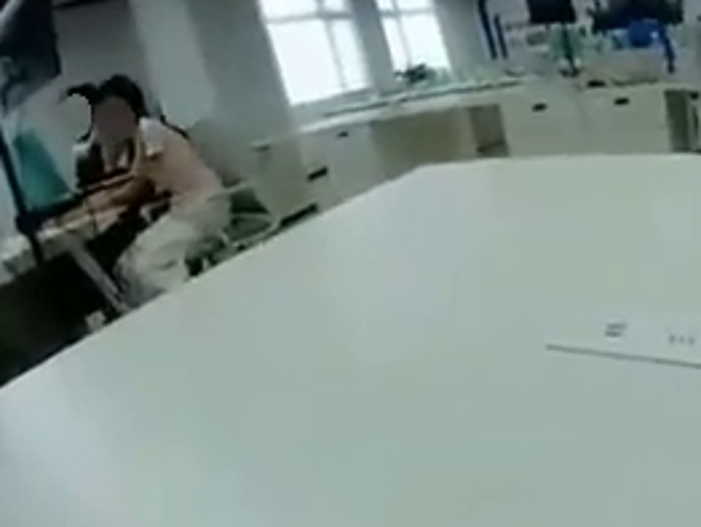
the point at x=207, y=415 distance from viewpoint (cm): 32.9
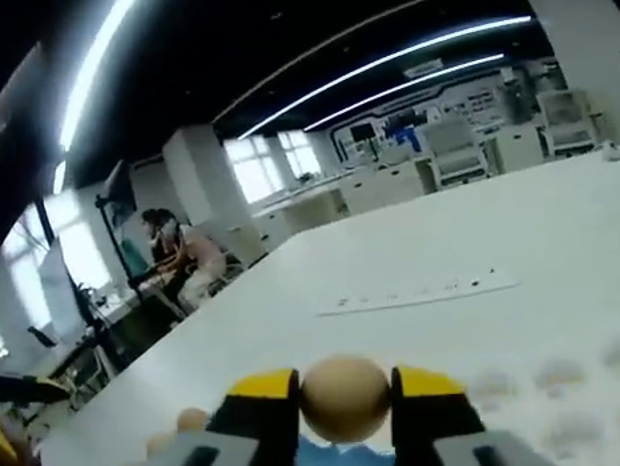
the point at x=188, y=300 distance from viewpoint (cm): 196.0
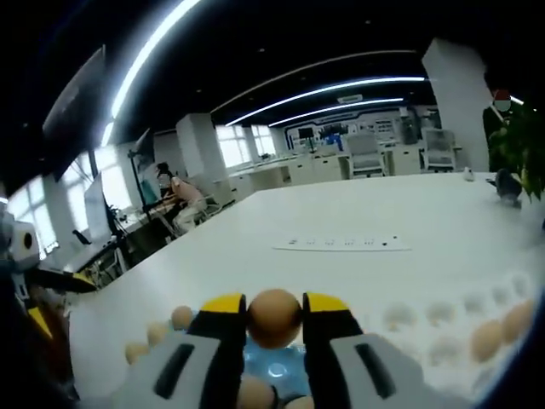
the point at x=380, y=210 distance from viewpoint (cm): 42.7
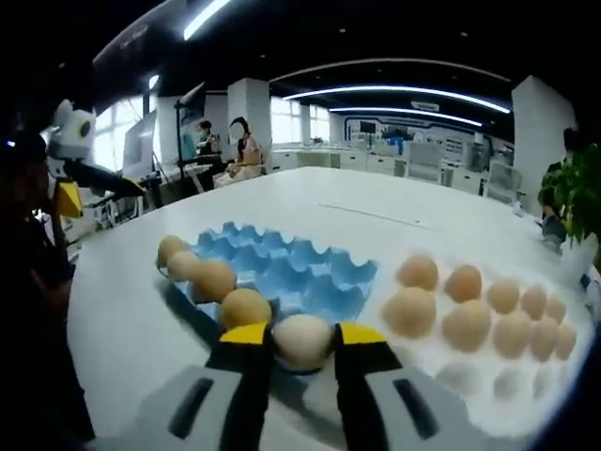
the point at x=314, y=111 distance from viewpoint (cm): 573.8
